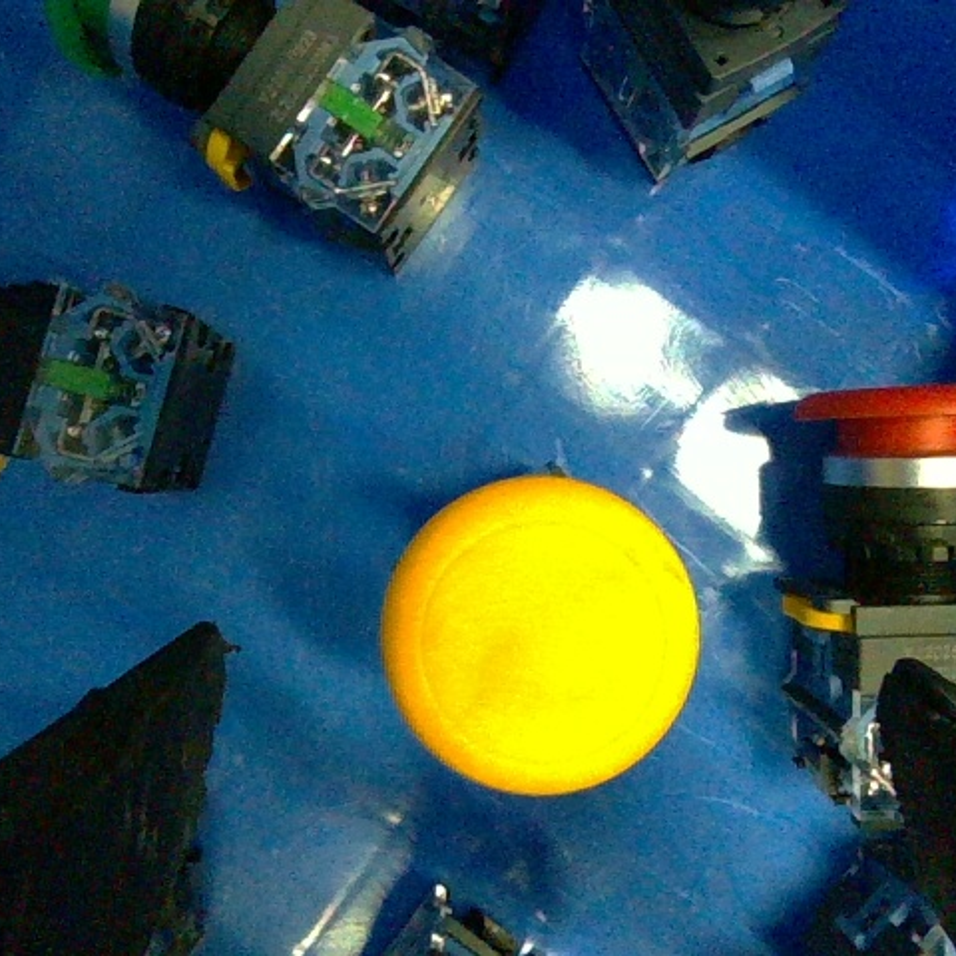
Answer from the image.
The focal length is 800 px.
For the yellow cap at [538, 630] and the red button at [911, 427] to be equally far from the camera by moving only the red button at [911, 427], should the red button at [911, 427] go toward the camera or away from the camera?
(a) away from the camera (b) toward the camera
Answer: (b) toward the camera
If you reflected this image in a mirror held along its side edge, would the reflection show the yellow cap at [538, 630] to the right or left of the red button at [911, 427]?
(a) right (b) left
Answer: (a) right
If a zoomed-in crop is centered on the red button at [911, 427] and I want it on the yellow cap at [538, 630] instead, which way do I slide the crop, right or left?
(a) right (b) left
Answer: (b) left
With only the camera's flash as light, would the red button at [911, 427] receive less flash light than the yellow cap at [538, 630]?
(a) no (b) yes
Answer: (b) yes
